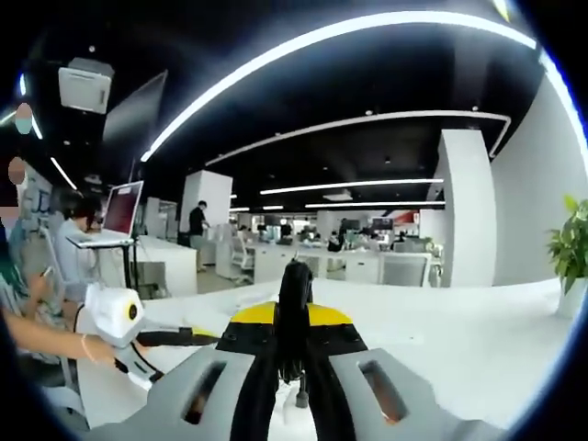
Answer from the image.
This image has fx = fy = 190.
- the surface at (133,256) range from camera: 122.3 centimetres.
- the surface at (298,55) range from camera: 153.4 centimetres.
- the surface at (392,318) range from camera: 51.0 centimetres.
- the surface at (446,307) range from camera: 51.2 centimetres.
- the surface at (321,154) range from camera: 380.6 centimetres.
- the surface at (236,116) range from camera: 270.3 centimetres.
